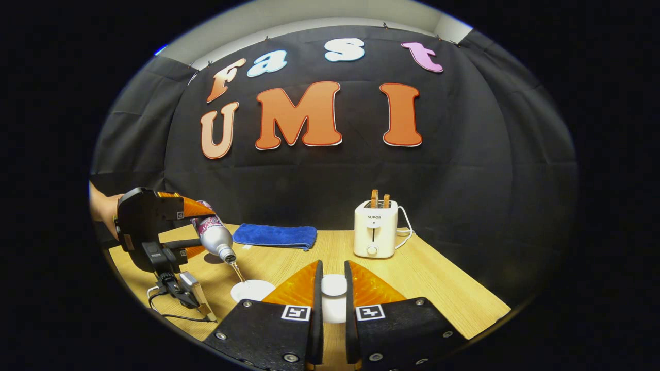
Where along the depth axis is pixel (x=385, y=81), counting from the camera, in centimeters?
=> I'd estimate 49.1 cm.
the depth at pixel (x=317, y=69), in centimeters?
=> The depth is 52.9 cm.
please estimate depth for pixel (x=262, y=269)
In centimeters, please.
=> Close to 36.9 cm.
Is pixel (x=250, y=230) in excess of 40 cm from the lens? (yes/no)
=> yes
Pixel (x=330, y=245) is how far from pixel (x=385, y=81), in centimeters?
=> Approximately 74.0 cm.
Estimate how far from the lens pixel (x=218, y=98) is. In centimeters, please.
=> Around 61.5 cm.
